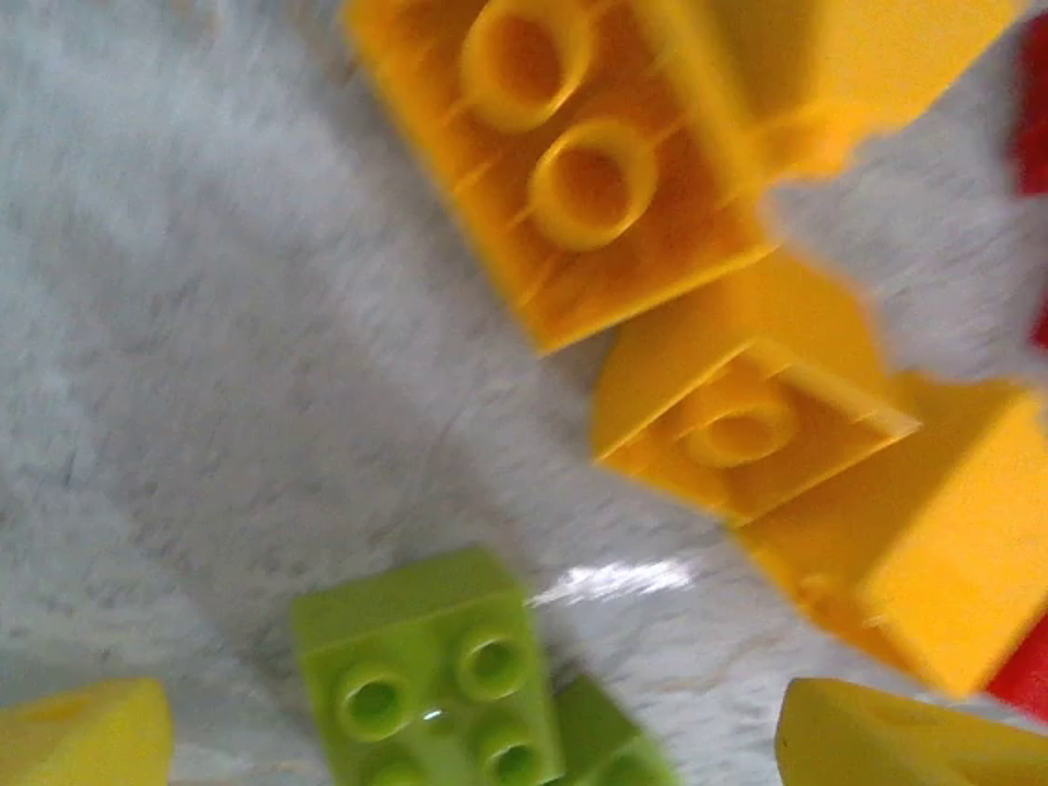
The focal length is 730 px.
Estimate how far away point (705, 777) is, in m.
0.139
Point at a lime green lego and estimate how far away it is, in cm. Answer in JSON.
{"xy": [420, 657], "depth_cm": 9.6}
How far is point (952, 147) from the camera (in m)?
0.130
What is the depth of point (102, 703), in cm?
8.1
